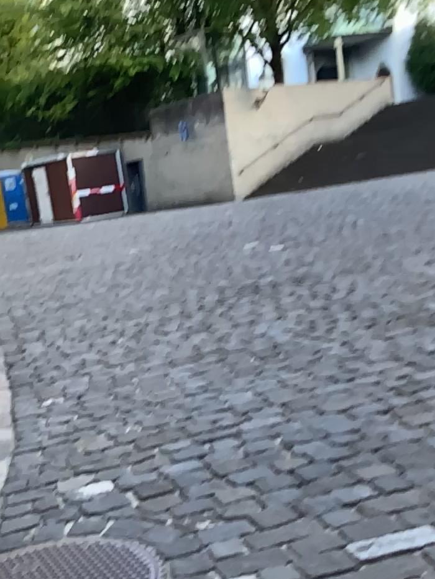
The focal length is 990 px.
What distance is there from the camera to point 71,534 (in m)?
3.18

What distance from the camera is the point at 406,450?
11.3 ft

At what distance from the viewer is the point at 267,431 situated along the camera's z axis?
12.6 feet

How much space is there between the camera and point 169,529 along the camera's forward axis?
3.09m

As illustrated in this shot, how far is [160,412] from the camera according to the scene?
429 centimetres
